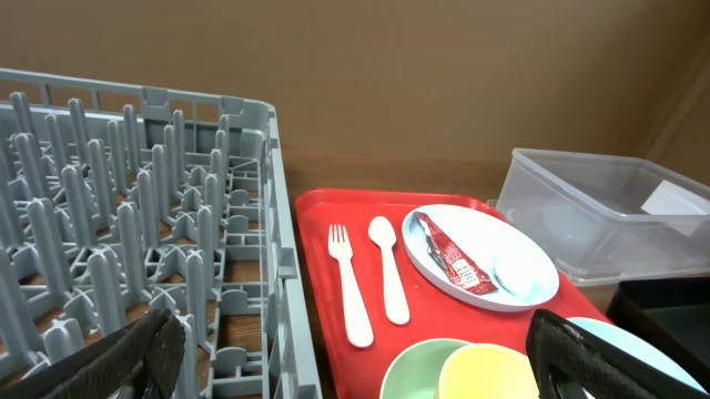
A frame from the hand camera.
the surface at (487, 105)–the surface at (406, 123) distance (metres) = 0.167
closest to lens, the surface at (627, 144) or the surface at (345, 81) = surface at (345, 81)
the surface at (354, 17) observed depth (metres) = 0.541
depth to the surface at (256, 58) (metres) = 0.535
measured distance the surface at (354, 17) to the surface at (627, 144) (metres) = 0.738
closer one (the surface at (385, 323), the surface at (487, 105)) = surface at (385, 323)
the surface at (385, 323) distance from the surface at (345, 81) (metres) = 0.410
